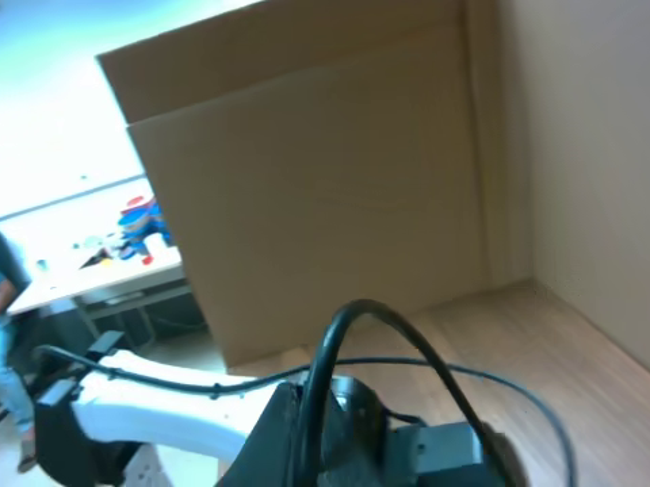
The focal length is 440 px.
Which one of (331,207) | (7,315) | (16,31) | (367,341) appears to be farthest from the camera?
(7,315)

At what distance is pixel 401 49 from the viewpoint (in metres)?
0.84

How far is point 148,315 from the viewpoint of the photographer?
258.1 centimetres

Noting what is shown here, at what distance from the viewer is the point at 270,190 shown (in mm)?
919

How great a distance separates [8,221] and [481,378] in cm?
243.1

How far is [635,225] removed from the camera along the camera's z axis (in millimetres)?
721

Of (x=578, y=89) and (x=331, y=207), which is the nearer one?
(x=578, y=89)

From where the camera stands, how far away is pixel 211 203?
91.3cm

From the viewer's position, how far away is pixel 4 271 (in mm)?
2289

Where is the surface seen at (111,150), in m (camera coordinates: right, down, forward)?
(-1.105, -0.481, 2.217)

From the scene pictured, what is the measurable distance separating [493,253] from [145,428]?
0.92 m

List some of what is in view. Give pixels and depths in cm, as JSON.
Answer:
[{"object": "cardboard box", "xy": [310, 176], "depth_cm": 92.1}]

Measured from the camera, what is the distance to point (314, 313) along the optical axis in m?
1.06

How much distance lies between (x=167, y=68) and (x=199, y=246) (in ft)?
1.20

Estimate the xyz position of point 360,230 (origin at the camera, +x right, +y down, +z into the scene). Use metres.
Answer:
(0.079, -0.029, 0.990)

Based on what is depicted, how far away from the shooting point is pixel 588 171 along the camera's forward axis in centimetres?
78.6

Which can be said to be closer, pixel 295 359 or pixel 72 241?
pixel 295 359

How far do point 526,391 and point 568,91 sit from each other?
0.54 m
